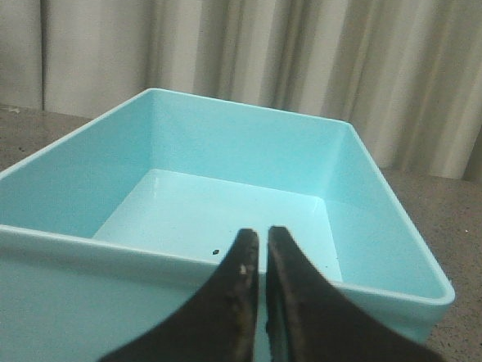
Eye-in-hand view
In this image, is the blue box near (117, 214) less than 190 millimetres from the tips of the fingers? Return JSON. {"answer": false}
